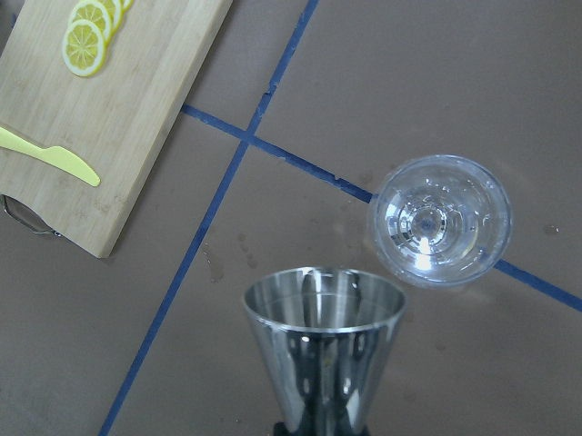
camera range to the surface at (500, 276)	37 cm
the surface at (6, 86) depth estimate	50 cm
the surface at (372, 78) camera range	41 cm
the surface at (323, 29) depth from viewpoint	42 cm
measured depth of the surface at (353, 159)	41 cm
